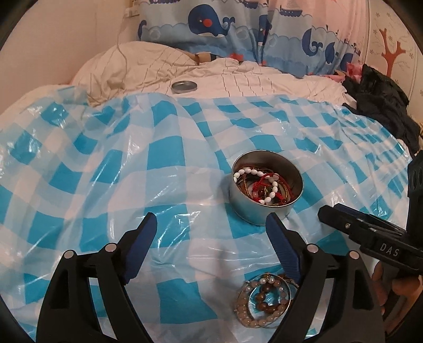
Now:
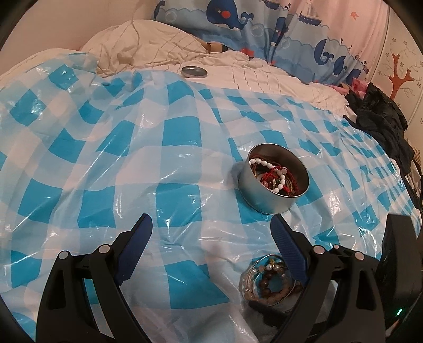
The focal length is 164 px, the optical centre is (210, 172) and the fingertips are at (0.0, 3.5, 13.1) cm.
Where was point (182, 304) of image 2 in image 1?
[172, 319]
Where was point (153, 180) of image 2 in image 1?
[140, 205]
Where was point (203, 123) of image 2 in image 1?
[186, 140]
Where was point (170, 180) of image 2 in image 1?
[156, 203]
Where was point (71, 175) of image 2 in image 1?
[71, 205]
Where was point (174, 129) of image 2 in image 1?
[158, 152]
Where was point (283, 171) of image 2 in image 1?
[274, 178]
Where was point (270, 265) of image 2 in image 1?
[263, 279]
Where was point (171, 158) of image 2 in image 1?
[156, 181]
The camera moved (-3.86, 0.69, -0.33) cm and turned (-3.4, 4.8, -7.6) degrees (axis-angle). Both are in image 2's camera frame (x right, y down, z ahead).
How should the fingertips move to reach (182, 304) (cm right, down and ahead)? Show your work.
Match in image 1: (172, 319)
Lens distortion: too large to triangulate
Depth: about 11.3 cm
Right of the camera: about -2.6 cm
Down from the camera: about 12.3 cm
From the fingertips = (right, down, depth) - fingertips = (-2.6, 12.3, 11.3) - (0.0, 3.5, 13.1) = (-2.6, 8.8, -1.8) cm
Is that point where the fingertips would close? no
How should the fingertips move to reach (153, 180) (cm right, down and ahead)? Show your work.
Match in image 1: (140, 205)
Lens distortion: too large to triangulate
Depth: about 18.2 cm
Right of the camera: about -6.6 cm
Down from the camera: about 1.0 cm
From the fingertips = (right, down, depth) - fingertips = (-6.6, 1.0, 18.2) - (0.0, 3.5, 13.1) = (-6.6, -2.5, 5.1) cm
Is that point where the fingertips would close? no
